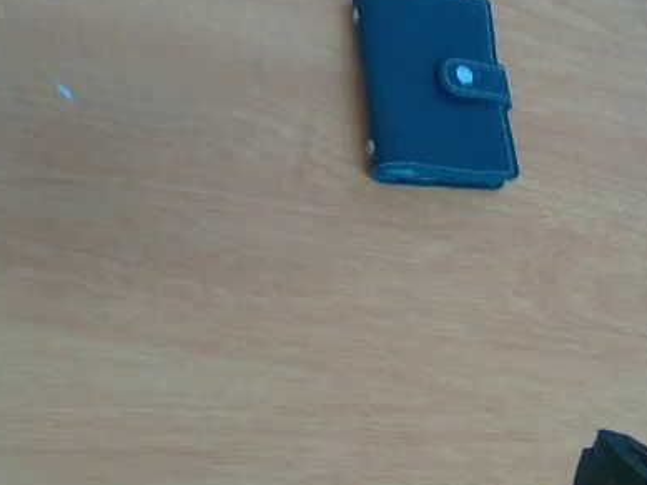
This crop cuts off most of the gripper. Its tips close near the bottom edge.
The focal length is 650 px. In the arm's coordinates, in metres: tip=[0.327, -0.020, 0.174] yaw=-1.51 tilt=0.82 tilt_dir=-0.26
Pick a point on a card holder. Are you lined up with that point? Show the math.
Card holder: at (436, 85)
Going straight down, the gripper lands at: (135, 455)
Offset right in the image ≈ 0.129 m
Offset up in the image ≈ 0.171 m
Image right, in the arm's axes = (cos(yaw), sin(yaw)) = (cos(-1.51), sin(-1.51)) = (0.061, -0.998)
Image up, in the arm's axes = (-sin(yaw), cos(yaw)) = (0.998, 0.061)
Move = offset right · image right + offset up · image up = 0.129 · (0.061, -0.998) + 0.171 · (0.998, 0.061) = (0.179, -0.118) m
Goal = tip + move = (0.327, -0.020) + (0.179, -0.118) = (0.506, -0.138) m
Distance to move = √(0.179² + (-0.118)²) = 0.214 m
Lined up (within 0.02 m)? 0.214 ≥ 0.02, so no
